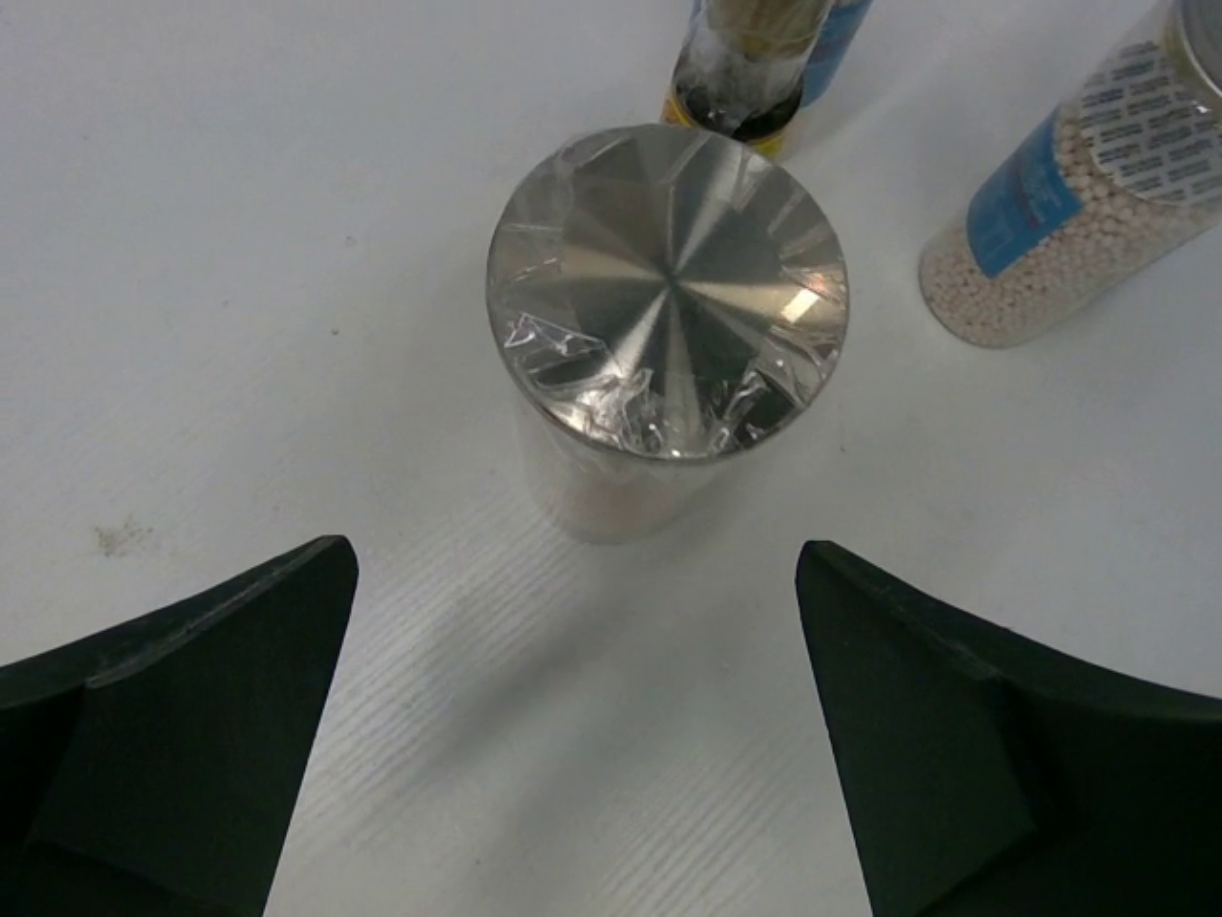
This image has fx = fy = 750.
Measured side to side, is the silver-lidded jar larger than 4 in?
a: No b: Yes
a
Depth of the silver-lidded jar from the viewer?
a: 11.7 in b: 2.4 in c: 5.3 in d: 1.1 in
c
